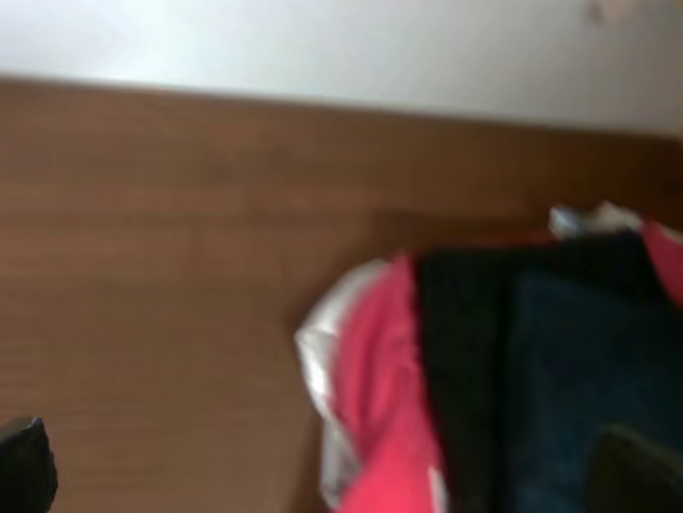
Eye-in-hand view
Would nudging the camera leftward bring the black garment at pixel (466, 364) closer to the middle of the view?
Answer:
no
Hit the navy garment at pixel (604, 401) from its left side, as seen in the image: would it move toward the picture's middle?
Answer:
no
